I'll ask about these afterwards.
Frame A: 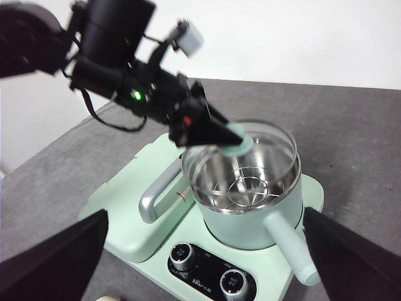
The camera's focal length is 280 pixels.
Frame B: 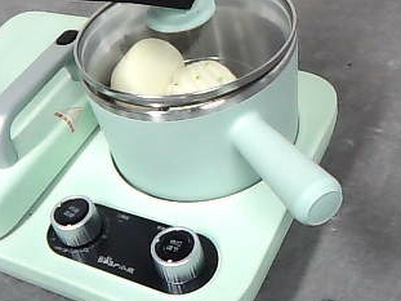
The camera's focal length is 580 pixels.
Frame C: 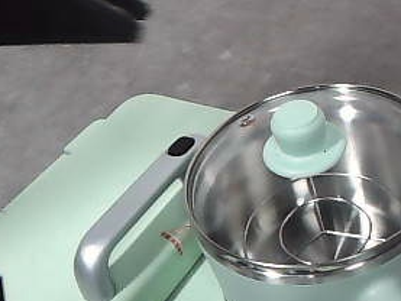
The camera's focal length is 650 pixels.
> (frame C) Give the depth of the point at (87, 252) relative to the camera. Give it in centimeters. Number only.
42.6
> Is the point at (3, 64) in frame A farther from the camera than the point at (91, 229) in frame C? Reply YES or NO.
NO.
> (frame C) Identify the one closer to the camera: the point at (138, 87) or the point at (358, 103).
point at (358, 103)
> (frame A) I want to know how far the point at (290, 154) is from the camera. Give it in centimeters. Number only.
39.0
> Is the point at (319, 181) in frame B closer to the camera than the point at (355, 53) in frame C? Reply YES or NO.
YES.
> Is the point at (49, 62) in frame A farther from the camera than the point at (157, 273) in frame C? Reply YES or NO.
NO.
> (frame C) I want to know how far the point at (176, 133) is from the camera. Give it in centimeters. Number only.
54.3
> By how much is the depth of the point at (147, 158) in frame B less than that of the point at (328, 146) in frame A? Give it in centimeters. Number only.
17.8
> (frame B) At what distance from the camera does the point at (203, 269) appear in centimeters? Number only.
37.7
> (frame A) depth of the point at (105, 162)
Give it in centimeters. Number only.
73.9
